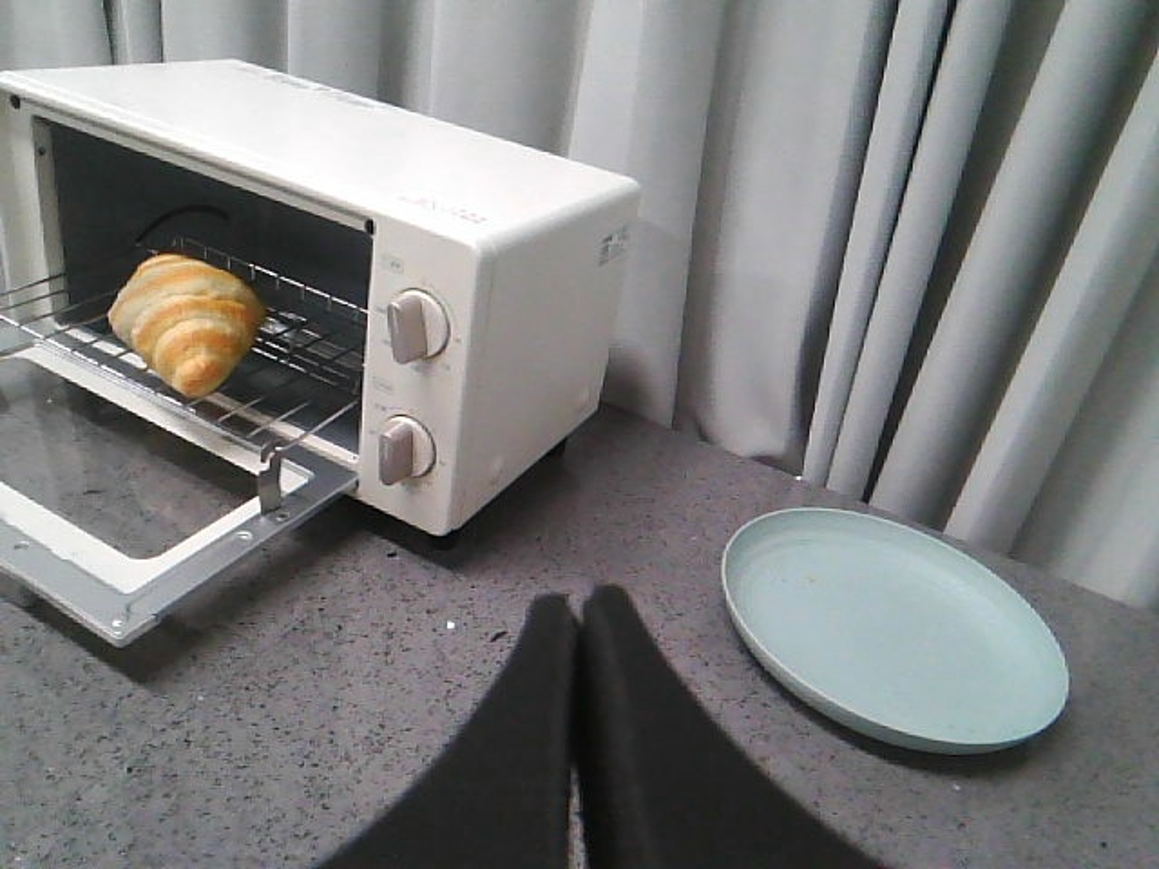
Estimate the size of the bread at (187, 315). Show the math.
Real size: about 7.2 cm
Edges: (147, 365), (223, 272)
Size in the image = sqrt((223 - 147)^2 + (365 - 272)^2) = 120 px
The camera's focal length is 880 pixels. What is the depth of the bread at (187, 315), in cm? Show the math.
Depth = focal length * real size / size in the image = 880 * 7.2 / 120 = 52.8 cm
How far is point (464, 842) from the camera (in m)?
0.063
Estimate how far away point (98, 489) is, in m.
0.537
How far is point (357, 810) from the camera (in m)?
0.383
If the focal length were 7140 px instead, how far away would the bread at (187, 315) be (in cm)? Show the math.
Depth = focal length * real size / size in the image = 7140 * 7.2 / 120 = 428.4 cm
